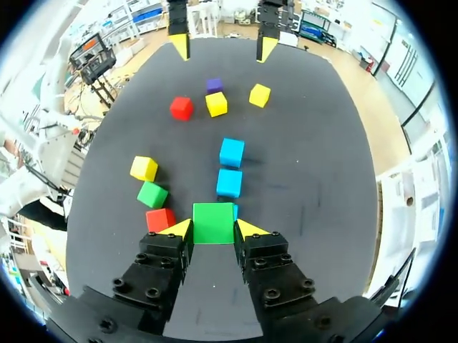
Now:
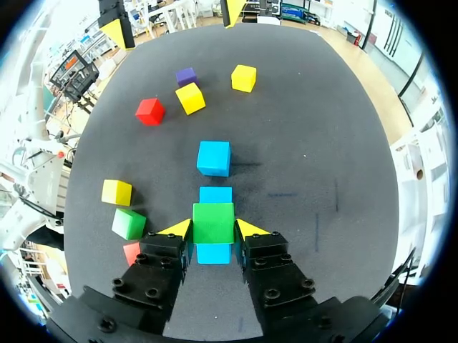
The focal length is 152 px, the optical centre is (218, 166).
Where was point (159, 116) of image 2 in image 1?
[189, 114]
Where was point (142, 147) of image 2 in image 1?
[170, 136]
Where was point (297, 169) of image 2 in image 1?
[291, 170]
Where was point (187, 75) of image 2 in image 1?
[216, 85]
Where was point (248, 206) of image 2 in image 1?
[252, 192]
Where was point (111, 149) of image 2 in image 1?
[140, 133]
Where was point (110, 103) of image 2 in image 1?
[142, 94]
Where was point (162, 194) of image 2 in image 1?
[184, 174]
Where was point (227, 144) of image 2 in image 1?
[243, 143]
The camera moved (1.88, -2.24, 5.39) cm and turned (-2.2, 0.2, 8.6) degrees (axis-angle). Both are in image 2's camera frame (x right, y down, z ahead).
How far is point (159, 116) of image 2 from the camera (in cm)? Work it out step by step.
Match in image 1: (189, 114)
Lens distortion: too large to triangulate
Depth by eye ≈ 21.0 cm
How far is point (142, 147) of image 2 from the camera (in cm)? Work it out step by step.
Match in image 1: (170, 136)
Lens distortion: too large to triangulate
Depth by eye ≈ 20.4 cm
